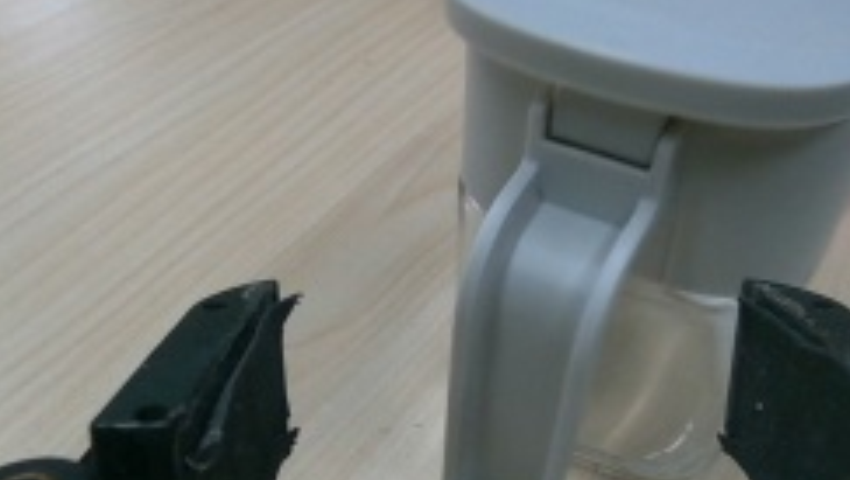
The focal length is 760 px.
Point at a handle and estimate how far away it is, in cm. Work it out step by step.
Location: (575, 211)
Edge pixels: (460, 297), (598, 346)
Span in the image = √((598 - 460)² + (346 - 297)²) = 146 px
True span ≈ 2.2 cm
Depth = focal length × true span / span in the image = 760 × 2.2 / 146 = 11.5 cm
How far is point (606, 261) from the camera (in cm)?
10.8
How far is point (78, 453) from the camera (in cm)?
18.7
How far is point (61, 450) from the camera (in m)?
0.188
